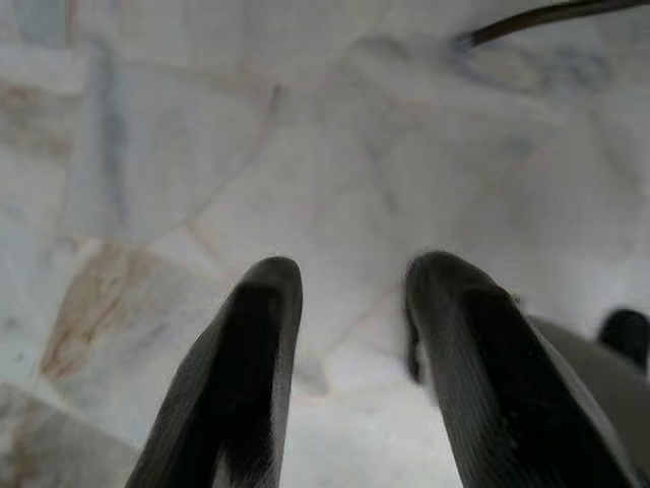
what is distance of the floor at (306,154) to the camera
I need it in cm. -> 67.8 cm
